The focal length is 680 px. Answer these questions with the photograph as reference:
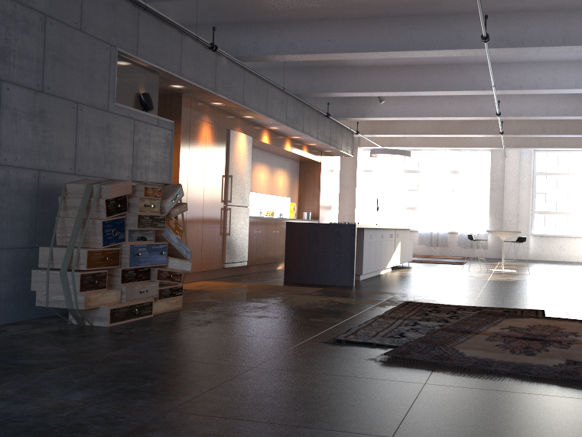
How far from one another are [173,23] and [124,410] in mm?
5858

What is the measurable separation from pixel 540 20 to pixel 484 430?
7421mm

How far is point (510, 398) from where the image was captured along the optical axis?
3.72 metres

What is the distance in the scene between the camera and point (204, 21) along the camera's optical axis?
10467 mm

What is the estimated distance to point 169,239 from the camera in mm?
6987

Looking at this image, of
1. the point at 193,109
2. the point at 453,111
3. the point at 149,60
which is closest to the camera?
the point at 149,60

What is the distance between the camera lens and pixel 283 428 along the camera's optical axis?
10.1 ft

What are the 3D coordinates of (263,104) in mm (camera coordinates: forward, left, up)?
(11311, 454, 1893)

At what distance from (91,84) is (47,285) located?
2184mm

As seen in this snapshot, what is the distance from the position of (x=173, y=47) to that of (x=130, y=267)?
330cm

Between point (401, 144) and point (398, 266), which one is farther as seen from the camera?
point (401, 144)

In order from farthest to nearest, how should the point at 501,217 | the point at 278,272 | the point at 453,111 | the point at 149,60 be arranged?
the point at 501,217
the point at 453,111
the point at 278,272
the point at 149,60

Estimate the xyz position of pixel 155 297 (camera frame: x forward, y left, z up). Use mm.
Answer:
(6717, 1314, -768)

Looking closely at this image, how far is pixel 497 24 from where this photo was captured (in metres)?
9.22

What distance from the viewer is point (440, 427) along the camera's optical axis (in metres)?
3.15

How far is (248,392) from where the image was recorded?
3.74 meters

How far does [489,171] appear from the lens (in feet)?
75.6

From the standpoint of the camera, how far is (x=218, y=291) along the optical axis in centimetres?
901

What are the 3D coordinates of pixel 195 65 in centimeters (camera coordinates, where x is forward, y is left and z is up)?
(898, 125, 200)

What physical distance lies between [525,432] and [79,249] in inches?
158

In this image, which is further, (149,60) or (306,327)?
(149,60)

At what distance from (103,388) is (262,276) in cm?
803

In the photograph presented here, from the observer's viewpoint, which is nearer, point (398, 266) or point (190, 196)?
point (190, 196)
